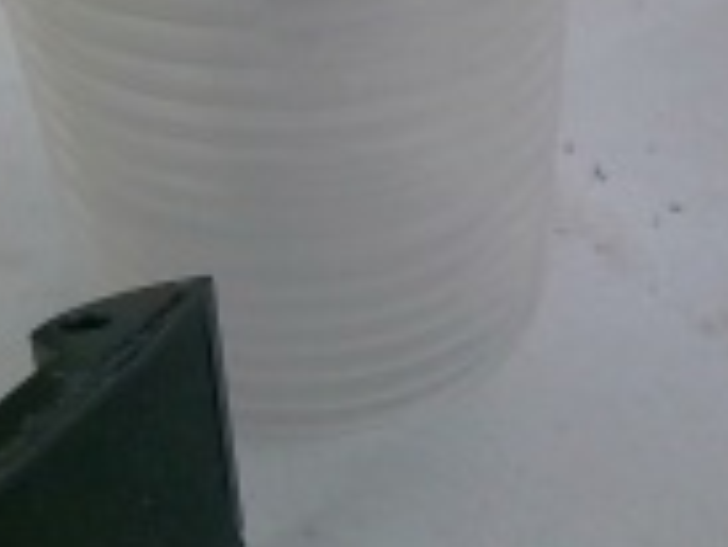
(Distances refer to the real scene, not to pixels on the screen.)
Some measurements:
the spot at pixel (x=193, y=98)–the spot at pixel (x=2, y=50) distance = 13 cm
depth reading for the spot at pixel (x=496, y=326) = 17 cm
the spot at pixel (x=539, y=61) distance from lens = 15 cm
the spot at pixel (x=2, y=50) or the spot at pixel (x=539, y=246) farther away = the spot at pixel (x=2, y=50)
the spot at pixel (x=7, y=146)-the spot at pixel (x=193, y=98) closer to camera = the spot at pixel (x=193, y=98)
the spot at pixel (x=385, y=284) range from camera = 15 cm
